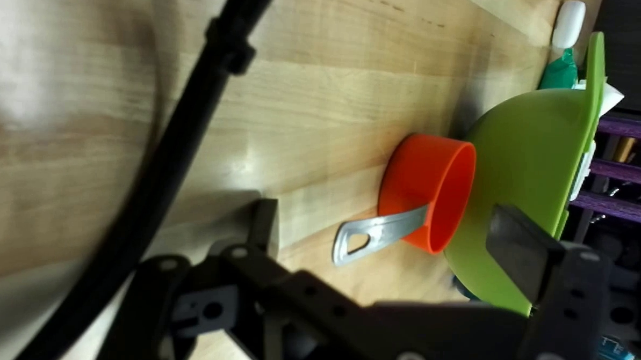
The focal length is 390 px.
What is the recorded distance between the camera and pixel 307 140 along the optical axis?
0.17 m

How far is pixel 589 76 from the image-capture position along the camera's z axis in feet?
0.80

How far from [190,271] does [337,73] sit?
104 mm

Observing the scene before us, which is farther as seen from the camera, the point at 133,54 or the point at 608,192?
the point at 608,192

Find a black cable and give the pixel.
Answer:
[179,137]

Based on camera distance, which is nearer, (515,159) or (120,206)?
(120,206)

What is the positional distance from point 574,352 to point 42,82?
120mm

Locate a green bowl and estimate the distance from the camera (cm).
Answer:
(513, 142), 27.0 cm

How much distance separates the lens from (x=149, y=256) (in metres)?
0.12

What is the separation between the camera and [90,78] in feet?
0.30

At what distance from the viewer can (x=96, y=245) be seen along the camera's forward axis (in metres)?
0.10

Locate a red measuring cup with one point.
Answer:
(413, 182)

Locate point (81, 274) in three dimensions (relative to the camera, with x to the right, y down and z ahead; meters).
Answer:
(-0.064, 0.025, 0.104)

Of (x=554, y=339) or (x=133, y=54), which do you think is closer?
(x=554, y=339)

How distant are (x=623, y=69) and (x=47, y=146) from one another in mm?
1446

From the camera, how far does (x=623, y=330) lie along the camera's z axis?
11.8 centimetres

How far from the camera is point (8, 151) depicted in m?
0.08

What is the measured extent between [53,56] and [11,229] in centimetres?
4.0

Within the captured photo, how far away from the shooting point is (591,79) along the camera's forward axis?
0.24m

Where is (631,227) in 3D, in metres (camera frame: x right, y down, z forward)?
(1.063, 0.162, 1.370)
